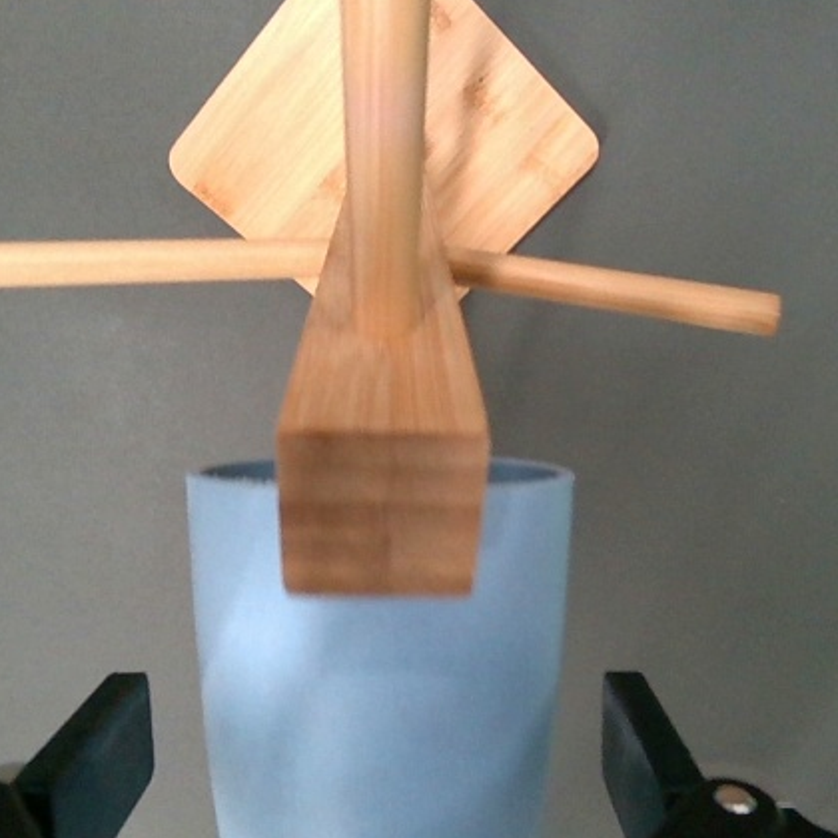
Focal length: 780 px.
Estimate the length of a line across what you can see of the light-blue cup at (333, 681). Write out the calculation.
Actual span ≈ 6.5 cm
Edges: (202, 681), (557, 681)
Span in pixels = 557 - 202 = 355 px
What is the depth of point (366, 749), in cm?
12.7
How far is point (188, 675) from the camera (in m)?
0.561
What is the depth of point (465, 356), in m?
0.110
